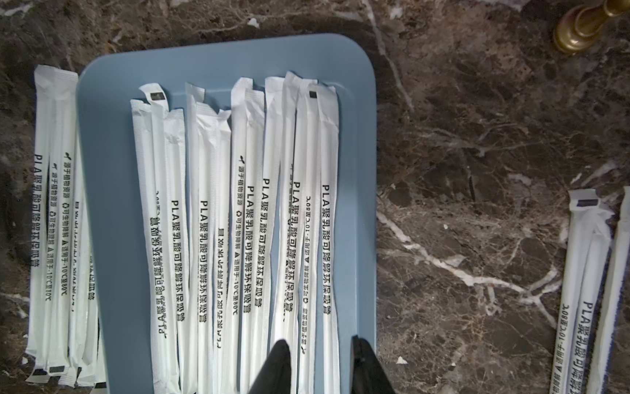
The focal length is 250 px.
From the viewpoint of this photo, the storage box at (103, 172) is 165 mm away.
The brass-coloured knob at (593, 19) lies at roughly 148 mm from the camera.
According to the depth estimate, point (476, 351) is 179 mm from the camera.
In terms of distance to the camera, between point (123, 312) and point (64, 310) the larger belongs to point (64, 310).
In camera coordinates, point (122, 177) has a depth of 175 mm.
